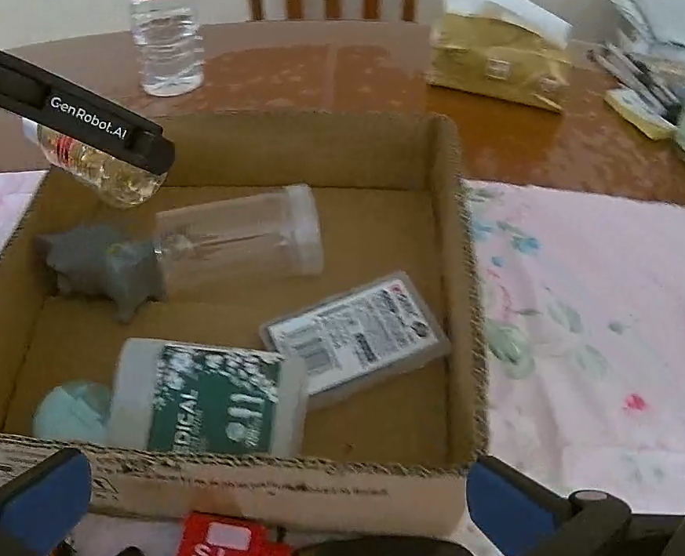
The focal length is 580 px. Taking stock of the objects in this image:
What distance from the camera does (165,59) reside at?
0.499 metres

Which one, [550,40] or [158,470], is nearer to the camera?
[158,470]

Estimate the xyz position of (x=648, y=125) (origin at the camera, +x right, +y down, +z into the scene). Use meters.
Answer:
(0.294, -0.149, 0.491)

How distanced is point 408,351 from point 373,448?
2.06 inches

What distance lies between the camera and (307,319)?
1.005 feet

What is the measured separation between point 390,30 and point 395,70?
0.336 feet

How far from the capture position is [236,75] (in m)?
0.549

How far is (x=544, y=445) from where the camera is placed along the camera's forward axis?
0.948 ft

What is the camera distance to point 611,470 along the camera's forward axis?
0.278m

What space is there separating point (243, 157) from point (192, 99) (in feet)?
0.555

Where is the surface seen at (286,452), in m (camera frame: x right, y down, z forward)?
(-0.022, 0.071, 0.229)

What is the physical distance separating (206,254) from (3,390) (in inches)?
5.48

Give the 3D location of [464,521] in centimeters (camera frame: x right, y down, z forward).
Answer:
(6.1, 11.6, 26.1)

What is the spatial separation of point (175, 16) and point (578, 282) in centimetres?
39.7

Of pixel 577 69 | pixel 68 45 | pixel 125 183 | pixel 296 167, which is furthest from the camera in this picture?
pixel 68 45

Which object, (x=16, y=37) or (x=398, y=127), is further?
(x=16, y=37)

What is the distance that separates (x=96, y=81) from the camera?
557 mm

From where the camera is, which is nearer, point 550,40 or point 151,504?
point 151,504

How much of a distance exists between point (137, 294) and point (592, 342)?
0.271 metres

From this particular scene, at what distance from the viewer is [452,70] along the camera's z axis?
513mm

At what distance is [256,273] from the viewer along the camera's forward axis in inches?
13.30

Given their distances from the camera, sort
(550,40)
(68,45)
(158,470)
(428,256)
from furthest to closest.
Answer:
(68,45) > (550,40) > (428,256) > (158,470)

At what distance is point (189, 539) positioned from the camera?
0.229 metres
